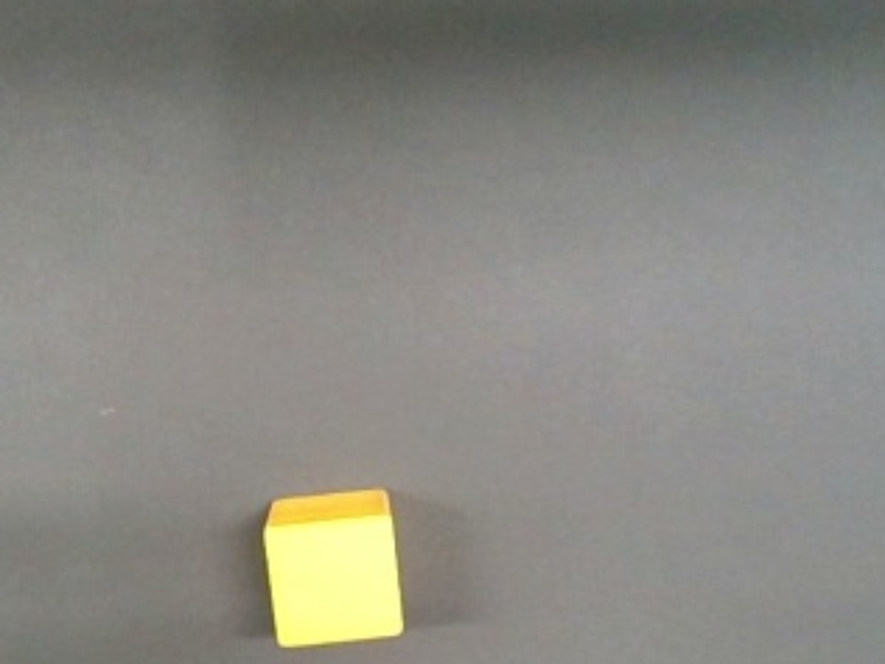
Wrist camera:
For a two-finger grasp, how wide is the block? Answer: 5.2 cm
